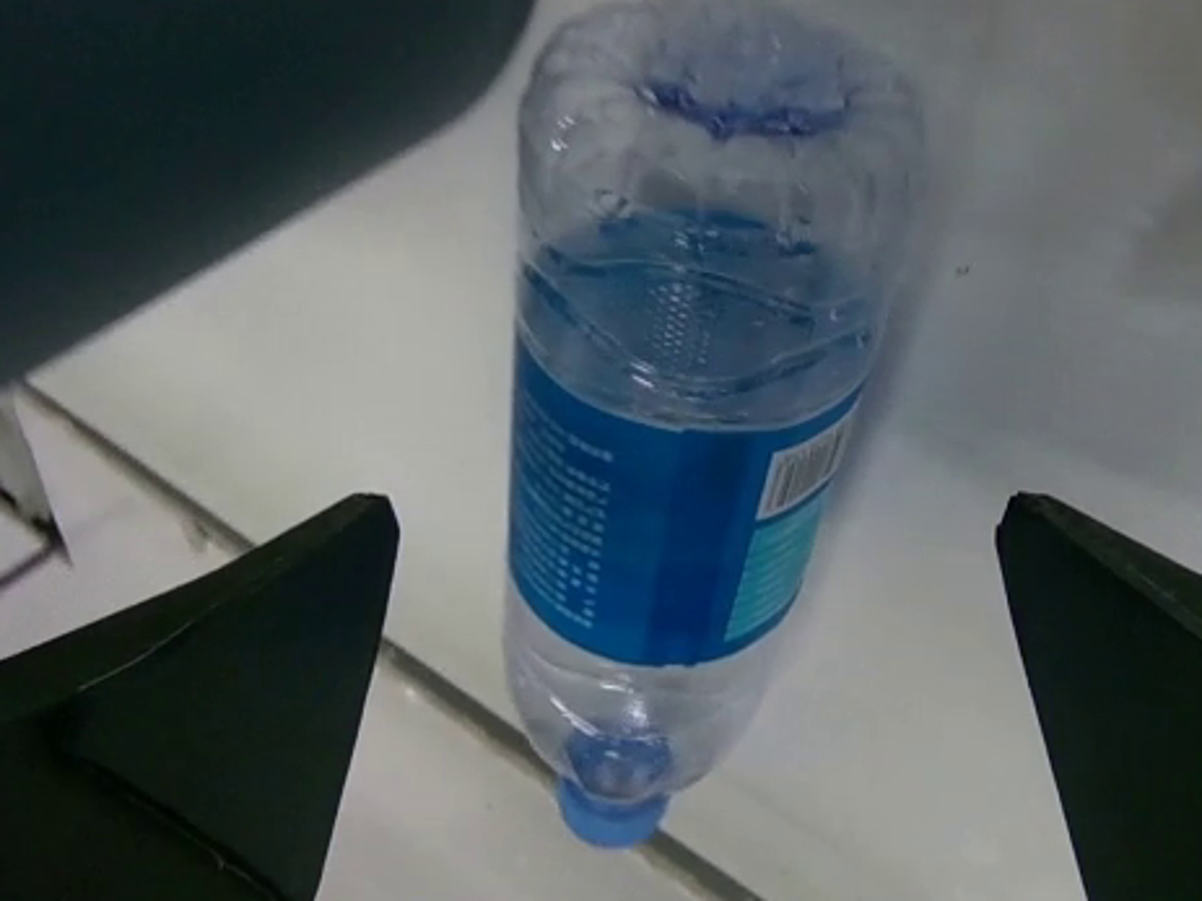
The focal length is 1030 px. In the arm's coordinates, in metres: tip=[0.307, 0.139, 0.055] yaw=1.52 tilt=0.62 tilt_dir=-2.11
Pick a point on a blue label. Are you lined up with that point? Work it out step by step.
Blue label: pixel (658, 538)
Going straight down, the gripper lands at: (768, 439)
Gap right in the picture ≈ -0.013 m
Gap up in the picture ≈ -0.018 m
Picture right, in the arm's axes = (cos(yaw), sin(yaw)) = (cos(1.52), sin(1.52)) = (0.051, 0.999)
Picture up, in the arm's axes = (-sin(yaw), cos(yaw)) = (-0.999, 0.051)
Move = gap right * picture right + gap up * picture up = -0.013 * (0.051, 0.999) + (-0.018) * (-0.999, 0.051) = (0.017, -0.014) m
New position = tip + move = (0.307, 0.139) + (0.017, -0.014) = (0.324, 0.125) m
Distance to move = sqrt(0.017^2 + (-0.014)^2) = 0.022 m
Lined up (within 0.02 m)? 0.022 >= 0.02, so no
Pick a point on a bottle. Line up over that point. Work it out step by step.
Bottle: pixel (723, 172)
Going straight down, the gripper lands at: (768, 439)
Gap right in the picture ≈ -0.015 m
Gap up in the picture ≈ 0.038 m
Picture right, in the arm's axes = (cos(yaw), sin(yaw)) = (cos(1.52), sin(1.52)) = (0.051, 0.999)
Picture up, in the arm's axes = (-sin(yaw), cos(yaw)) = (-0.999, 0.051)
Move = gap right * picture right + gap up * picture up = -0.015 * (0.051, 0.999) + 0.038 * (-0.999, 0.051) = (-0.039, -0.013) m
New position = tip + move = (0.307, 0.139) + (-0.039, -0.013) = (0.268, 0.126) m
Distance to move = sqrt((-0.039)^2 + (-0.013)^2) = 0.041 m
Lined up before the move (within 0.02 m)? 0.041 >= 0.02, so no
